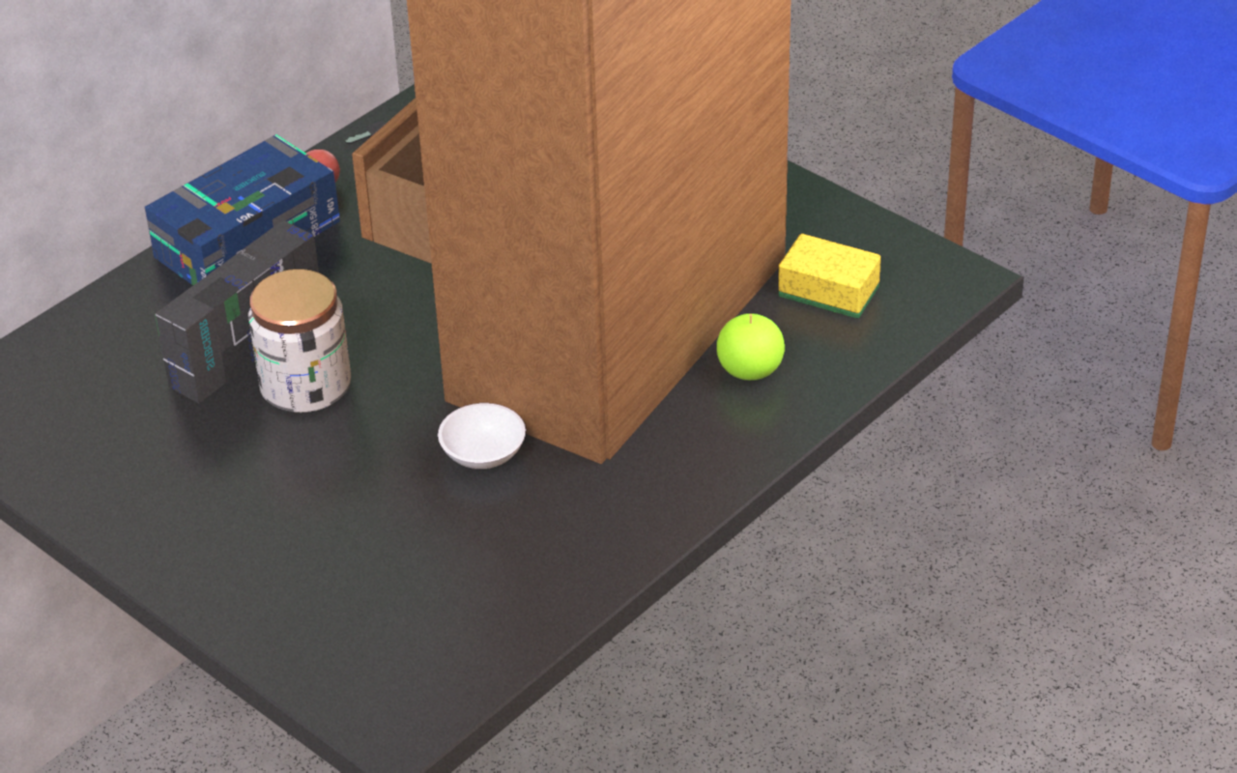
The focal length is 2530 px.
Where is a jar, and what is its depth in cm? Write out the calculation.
Position in the image: (300, 341)
Edge pixels: (288, 271), (311, 411)
Size in the image = √((311 − 288)² + (411 − 271)²) = 142 px
Physical size ≈ 13.2 cm
Distance = focal length × physical size / size in the image = 2530 × 13.2 / 142 = 235.2 cm
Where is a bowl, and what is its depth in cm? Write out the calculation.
Position in the image: (481, 435)
Edge pixels: (439, 436), (523, 436)
Size in the image = 523 − 439 = 84 px
Physical size ≈ 7.7 cm
Distance = focal length × physical size / size in the image = 2530 × 7.7 / 84 = 231.9 cm
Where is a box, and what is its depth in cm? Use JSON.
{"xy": [221, 312], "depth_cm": 235.4}
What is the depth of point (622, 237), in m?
2.176
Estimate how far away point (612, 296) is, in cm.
219.7
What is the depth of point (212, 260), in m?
2.477
